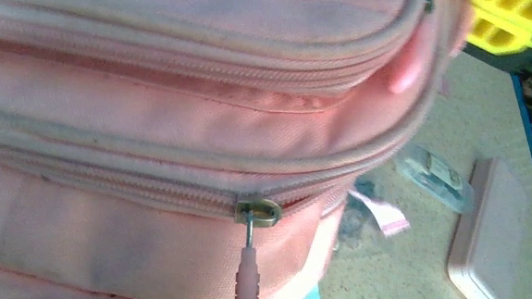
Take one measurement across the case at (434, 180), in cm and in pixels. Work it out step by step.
Physical span ≈ 3.9 cm
Edges: (428, 190), (447, 164)
Apparent span = sqrt((447 - 428)^2 + (190 - 164)^2) = 32 px
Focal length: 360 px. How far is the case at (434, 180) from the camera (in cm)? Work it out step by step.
Distance = focal length * physical span / apparent span = 360 * 3.9 / 32 = 43.9 cm
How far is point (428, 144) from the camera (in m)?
0.449
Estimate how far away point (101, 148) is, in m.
0.107
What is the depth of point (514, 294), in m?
0.491
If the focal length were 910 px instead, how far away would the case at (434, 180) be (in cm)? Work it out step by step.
Distance = focal length * physical span / apparent span = 910 * 3.9 / 32 = 110.9 cm
